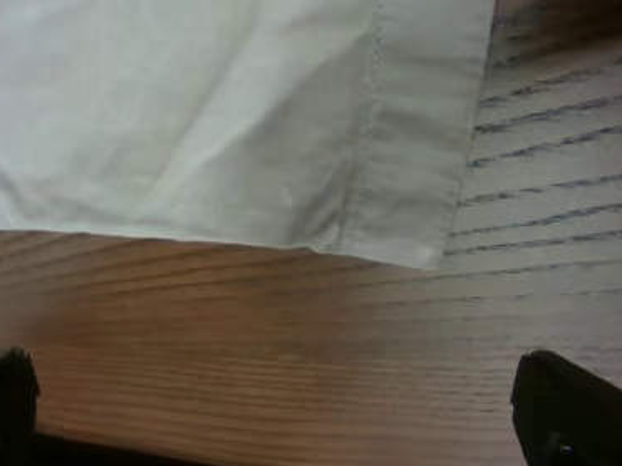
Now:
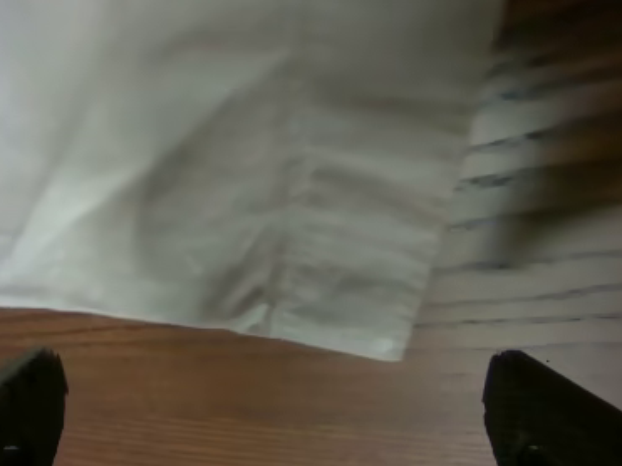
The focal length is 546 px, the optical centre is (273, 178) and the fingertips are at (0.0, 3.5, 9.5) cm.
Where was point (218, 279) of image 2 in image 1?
[305, 207]
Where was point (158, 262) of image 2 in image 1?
[260, 194]
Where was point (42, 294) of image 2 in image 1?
[170, 224]
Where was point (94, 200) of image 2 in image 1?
[219, 145]
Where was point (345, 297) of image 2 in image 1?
[397, 214]
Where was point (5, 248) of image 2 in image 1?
[147, 187]
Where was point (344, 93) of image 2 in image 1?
[401, 54]
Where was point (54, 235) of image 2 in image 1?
[186, 175]
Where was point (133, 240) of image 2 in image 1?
[244, 176]
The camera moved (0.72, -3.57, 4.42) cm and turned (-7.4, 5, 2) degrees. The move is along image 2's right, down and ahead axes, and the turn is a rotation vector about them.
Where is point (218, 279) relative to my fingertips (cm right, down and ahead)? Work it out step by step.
Same point in image 1: (305, 207)
Lens distortion: small
With the camera's turn undone = (305, 207) rotated by (7.4, -5, -2) degrees = (257, 136)
Disparity in y = 136 - 279 = -143 px
Pixels from centre = 136 - 178 = -42 px
Depth = (focal length * move down - pixels from centre * move ahead) / disparity = (546 * (-3.57) - (-42) * 4.42) / (-143) = (-1949.22 - (-185.64)) / (-143) = -1763.58 / (-143) = 12.3 cm
Right of the camera = (x - centre x) * depth / focal length = (218 - 273) * 12.3 / 546 = -1.2 cm
Down from the camera = (y - centre y) * depth / focal length = (279 - 178) * 12.3 / 546 = 2.3 cm
Offset = (right, down, depth) - fingertips = (-1.2, 2.3, 12.3) - (0.0, 3.5, 9.5) = (-1.2, -1.2, 2.8) cm
Between the fingers? no
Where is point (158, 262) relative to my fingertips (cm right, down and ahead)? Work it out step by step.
Same point in image 1: (260, 194)
Lens distortion: small
With the camera's turn undone = (260, 194) rotated by (7.4, -5, -2) degrees = (211, 124)
Disparity in y = 124 - 262 = -138 px
Pixels from centre = 124 - 178 = -54 px
Depth = (focal length * move down - pixels from centre * move ahead) / disparity = (546 * (-3.57) - (-54) * 4.42) / (-138) = (-1949.22 - (-238.68)) / (-138) = -1710.54 / (-138) = 12.4 cm
Right of the camera = (x - centre x) * depth / focal length = (158 - 273) * 12.4 / 546 = -2.6 cm
Down from the camera = (y - centre y) * depth / focal length = (262 - 178) * 12.4 / 546 = 1.9 cm
Offset = (right, down, depth) - fingertips = (-2.6, 1.9, 12.4) - (0.0, 3.5, 9.5) = (-2.6, -1.6, 2.9) cm
Between the fingers? no
